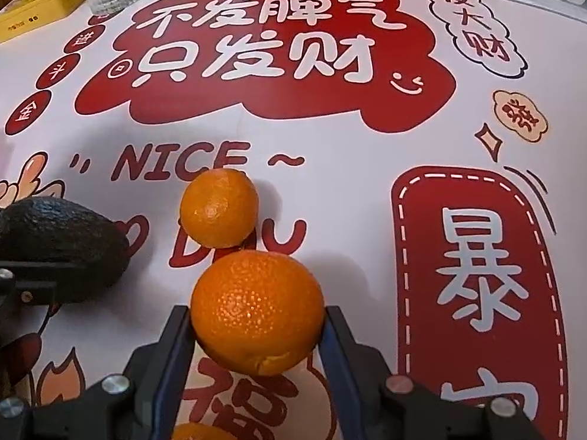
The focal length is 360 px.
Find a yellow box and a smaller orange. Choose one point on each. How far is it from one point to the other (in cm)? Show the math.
Yellow box: at (42, 6), depth ≈ 41.7 cm
Smaller orange: at (220, 201), depth ≈ 16.4 cm
Gap across the image ≈ 45.1 cm
Depth gap = 41.7 - 16.4 = 25.3 cm
Distance = √(gap across the image² + depth gap²) = √(45.1² + 25.3²) = 51.7 cm
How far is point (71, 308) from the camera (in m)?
0.18
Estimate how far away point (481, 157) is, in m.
0.19
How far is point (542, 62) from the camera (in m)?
0.24
